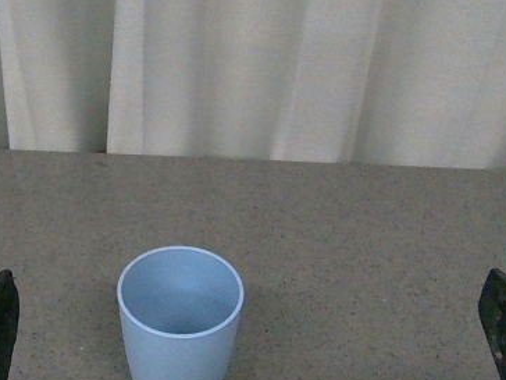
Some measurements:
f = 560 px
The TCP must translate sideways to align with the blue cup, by 0.6 in left.
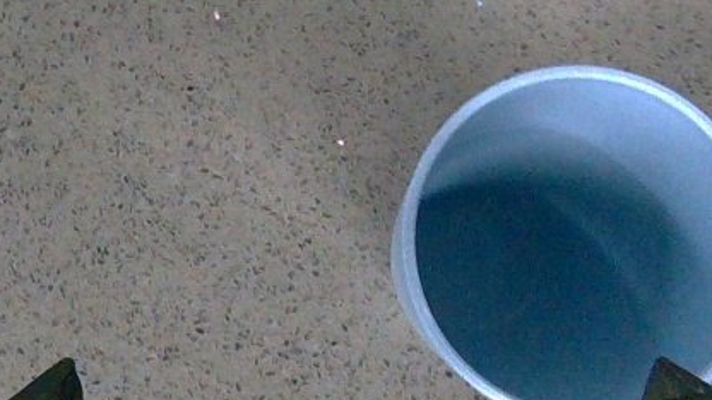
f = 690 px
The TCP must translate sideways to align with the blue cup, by 3.6 in right.
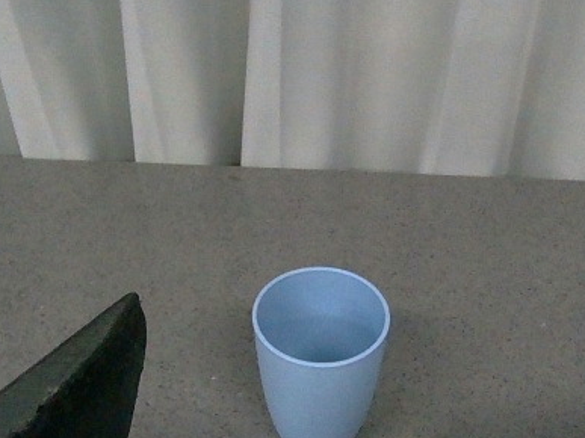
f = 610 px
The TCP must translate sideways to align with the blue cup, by 0.6 in left.
